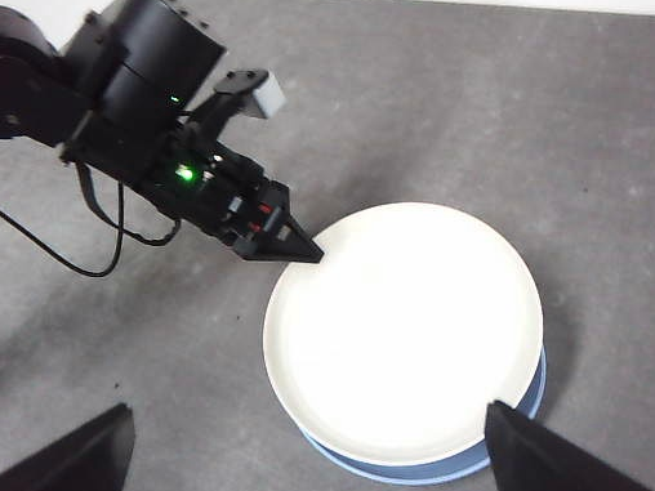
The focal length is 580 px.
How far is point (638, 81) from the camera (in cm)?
60.4
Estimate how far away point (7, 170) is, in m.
0.745
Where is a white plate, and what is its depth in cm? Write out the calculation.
Location: (392, 340)
Endpoints: (306, 430), (500, 236)
Apparent span = √((500 - 306)² + (430 - 236)²) = 274 px
True span ≈ 20.0 cm
Distance from the camera = focal length · true span / apparent span = 580 · 20.0 / 274 = 42.3 cm
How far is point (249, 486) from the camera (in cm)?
43.7
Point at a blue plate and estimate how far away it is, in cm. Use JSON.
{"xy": [455, 467], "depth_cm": 39.6}
